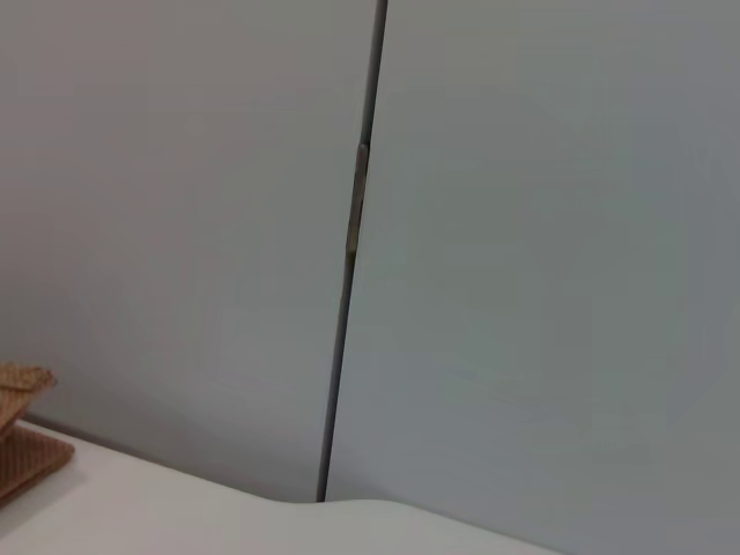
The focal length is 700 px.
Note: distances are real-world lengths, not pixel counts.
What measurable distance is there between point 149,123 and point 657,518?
0.263 meters

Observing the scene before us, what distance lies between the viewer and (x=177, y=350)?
0.332 metres

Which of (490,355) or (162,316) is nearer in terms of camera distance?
(490,355)

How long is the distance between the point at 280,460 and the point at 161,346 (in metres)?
0.079

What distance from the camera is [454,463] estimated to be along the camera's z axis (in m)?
0.302

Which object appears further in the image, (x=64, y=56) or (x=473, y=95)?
(x=64, y=56)

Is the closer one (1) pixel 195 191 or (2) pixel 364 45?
(2) pixel 364 45

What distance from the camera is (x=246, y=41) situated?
0.274 metres

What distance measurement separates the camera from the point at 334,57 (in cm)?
26.5

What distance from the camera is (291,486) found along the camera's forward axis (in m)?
0.334

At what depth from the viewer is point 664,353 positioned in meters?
0.258

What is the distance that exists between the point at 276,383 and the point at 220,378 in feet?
0.097

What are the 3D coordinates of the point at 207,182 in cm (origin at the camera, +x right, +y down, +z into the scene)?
(-7.3, -4.1, 29.9)

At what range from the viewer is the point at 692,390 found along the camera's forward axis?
259mm

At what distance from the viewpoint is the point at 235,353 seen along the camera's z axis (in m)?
0.322

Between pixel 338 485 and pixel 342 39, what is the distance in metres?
0.195

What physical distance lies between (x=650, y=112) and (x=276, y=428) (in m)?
0.208

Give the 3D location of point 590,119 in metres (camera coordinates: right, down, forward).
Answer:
(0.073, -0.055, 0.242)

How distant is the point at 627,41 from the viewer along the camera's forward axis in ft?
0.758

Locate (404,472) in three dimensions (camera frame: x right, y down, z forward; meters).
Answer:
(0.012, 0.086, 0.312)

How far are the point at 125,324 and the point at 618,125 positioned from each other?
237mm
